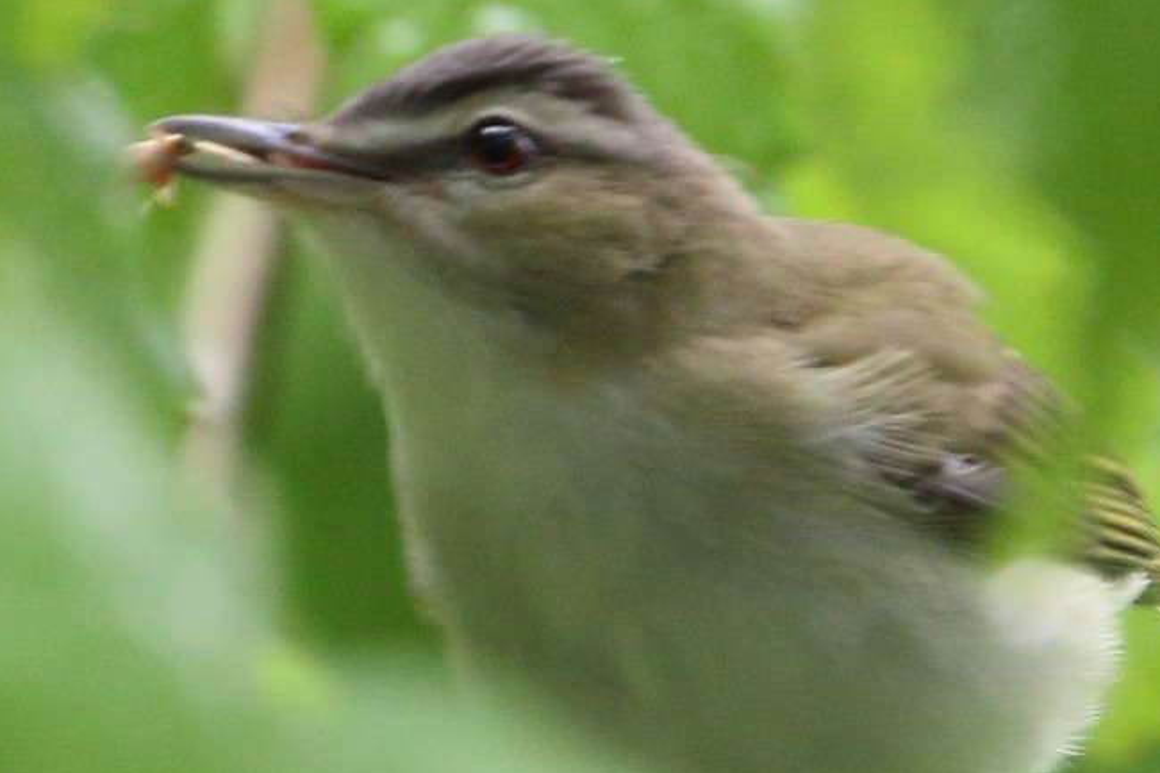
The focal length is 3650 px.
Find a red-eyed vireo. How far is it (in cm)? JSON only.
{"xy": [709, 448], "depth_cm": 25.5}
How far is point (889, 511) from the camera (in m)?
0.260
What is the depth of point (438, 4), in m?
0.155
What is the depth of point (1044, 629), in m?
0.270
